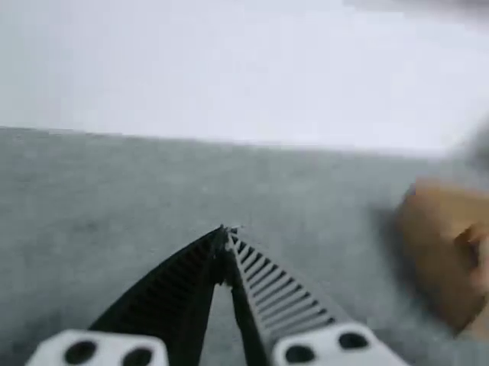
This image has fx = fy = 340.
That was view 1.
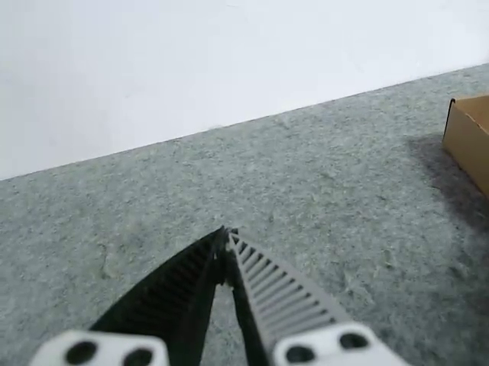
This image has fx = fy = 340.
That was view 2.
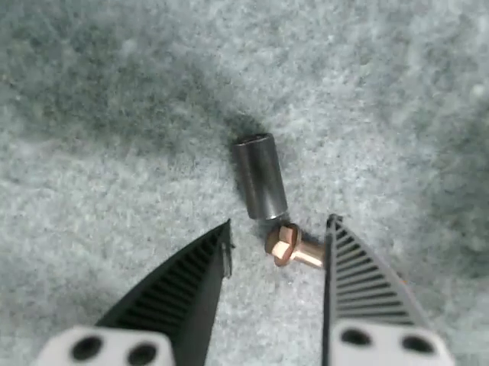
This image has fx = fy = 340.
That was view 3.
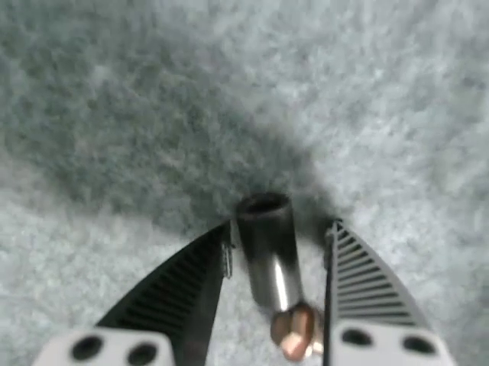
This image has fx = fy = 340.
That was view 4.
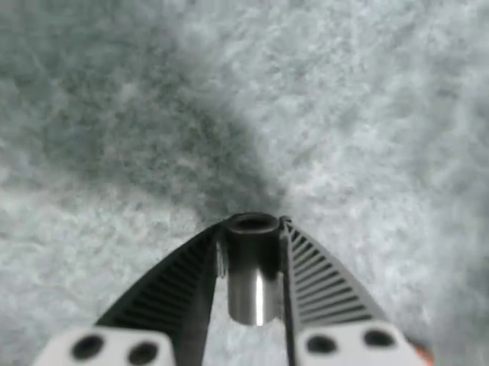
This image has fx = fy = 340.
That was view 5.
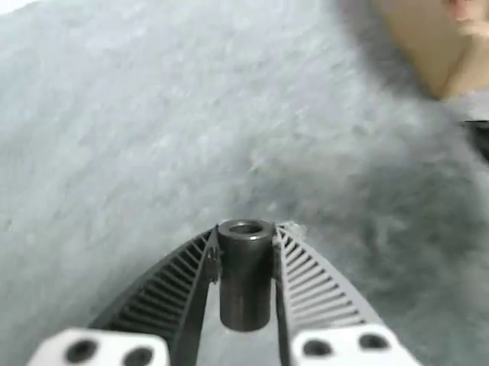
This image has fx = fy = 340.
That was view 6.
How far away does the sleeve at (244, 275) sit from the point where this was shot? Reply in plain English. The range from the camera to the sleeve at (244, 275) is 0.122 m.
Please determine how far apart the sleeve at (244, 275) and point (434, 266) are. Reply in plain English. The 3D distance between the sleeve at (244, 275) and point (434, 266) comes to 0.116 m.
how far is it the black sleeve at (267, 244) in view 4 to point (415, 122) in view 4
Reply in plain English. The direct distance between the black sleeve at (267, 244) in view 4 and point (415, 122) in view 4 works out to 0.060 m.
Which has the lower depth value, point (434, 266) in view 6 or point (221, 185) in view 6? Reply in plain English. Of the two, point (434, 266) in view 6 and point (221, 185) in view 6, the one nearest the camera is point (434, 266) in view 6.
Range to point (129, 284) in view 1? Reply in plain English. Point (129, 284) in view 1 sits 0.245 m from the camera.
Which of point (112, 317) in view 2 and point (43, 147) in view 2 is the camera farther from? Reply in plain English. Between point (112, 317) in view 2 and point (43, 147) in view 2, the object deeper in the scene is point (43, 147) in view 2.
